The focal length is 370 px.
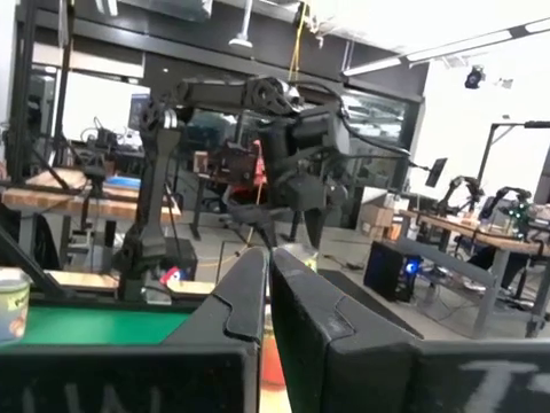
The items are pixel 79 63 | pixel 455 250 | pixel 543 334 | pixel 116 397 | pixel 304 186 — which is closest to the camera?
pixel 116 397

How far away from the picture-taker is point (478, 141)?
451.5 centimetres

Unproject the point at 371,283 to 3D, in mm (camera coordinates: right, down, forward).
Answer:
(922, 746, 3723)

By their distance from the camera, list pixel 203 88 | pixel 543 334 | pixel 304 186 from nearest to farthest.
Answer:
pixel 304 186, pixel 203 88, pixel 543 334

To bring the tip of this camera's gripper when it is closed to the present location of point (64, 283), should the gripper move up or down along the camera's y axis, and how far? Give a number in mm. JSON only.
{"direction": "down", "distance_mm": 144}

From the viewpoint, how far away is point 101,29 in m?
4.09

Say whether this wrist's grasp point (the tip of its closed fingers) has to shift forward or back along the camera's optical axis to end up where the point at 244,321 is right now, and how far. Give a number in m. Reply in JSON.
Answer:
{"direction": "back", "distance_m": 0.044}

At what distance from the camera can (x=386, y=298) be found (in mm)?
3542

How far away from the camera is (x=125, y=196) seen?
5.588ft

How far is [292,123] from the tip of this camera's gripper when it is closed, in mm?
470

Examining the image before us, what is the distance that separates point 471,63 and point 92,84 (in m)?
4.45

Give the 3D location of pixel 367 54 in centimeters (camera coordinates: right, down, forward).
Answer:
(121.6, -202.6, 512.3)

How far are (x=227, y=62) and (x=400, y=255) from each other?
3.03 meters

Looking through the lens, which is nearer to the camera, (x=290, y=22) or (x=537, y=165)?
(x=537, y=165)

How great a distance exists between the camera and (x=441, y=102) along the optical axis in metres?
5.09

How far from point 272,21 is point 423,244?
3.23m

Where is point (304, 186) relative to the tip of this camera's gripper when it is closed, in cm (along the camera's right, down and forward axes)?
(4.1, -4.7, 43.6)

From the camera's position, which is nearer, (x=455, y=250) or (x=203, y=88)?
(x=203, y=88)

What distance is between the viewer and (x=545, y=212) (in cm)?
334.9

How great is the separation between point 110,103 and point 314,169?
3830mm

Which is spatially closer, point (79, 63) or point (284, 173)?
point (284, 173)

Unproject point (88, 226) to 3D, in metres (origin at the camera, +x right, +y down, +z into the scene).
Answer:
(-0.839, 0.090, 1.612)

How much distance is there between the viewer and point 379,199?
5.62 meters

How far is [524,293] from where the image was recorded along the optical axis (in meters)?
3.40

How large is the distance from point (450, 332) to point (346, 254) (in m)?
1.83

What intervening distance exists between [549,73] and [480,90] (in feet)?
2.25

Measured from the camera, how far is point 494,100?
447.1 cm
